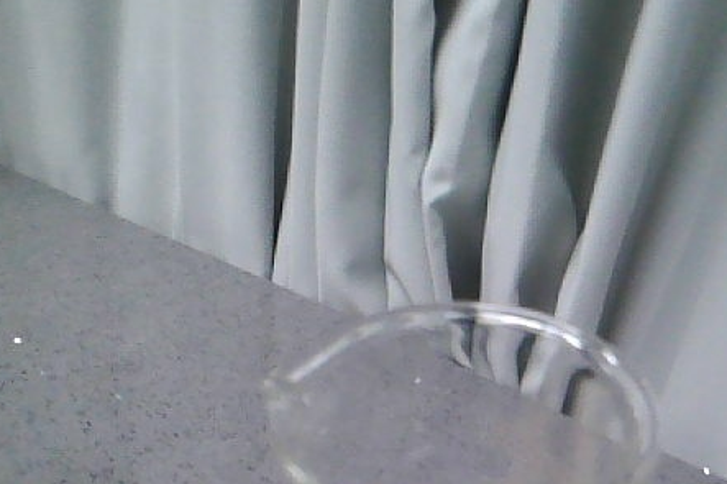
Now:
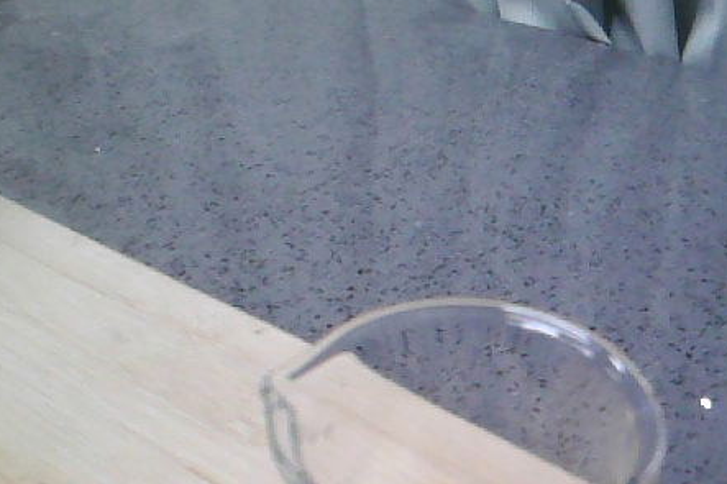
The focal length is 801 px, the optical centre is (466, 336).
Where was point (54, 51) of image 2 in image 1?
[21, 365]
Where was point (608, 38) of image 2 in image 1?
[470, 364]
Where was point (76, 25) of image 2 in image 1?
[32, 328]
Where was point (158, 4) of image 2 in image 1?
[101, 300]
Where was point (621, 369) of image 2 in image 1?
moved
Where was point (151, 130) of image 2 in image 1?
[125, 471]
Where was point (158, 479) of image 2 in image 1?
out of view
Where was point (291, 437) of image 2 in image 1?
moved
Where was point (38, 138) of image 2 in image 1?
[32, 482]
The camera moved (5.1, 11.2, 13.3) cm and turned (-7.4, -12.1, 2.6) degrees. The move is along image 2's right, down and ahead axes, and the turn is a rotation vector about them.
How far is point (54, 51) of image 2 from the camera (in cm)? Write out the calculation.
In image 1: (21, 365)
Lens distortion: small
Corrected for the turn = (21, 365) rotated by (7.4, 12.1, -2.6) degrees = (221, 278)
Shift in y = 278 - 51 = 227 px
Pixels from centre = 278 - 336 = -58 px
Depth = (focal length · move down - pixels from centre · move ahead) / shift = (801 · 11.2 - (-58) · 13.3) / 227 = (8971.2 - (-771.4)) / 227 = 9742.6 / 227 = 42.9 cm
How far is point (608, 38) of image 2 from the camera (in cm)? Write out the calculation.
In image 1: (470, 364)
Lens distortion: small
Corrected for the turn = (470, 364) rotated by (7.4, 12.1, -2.6) degrees = (641, 255)
Shift in y = 255 - 38 = 217 px
Pixels from centre = 255 - 336 = -81 px
Depth = (focal length · move down - pixels from centre · move ahead) / shift = (801 · 11.2 - (-81) · 13.3) / 217 = (8971.2 - (-1077.3)) / 217 = 10048.5 / 217 = 46.3 cm
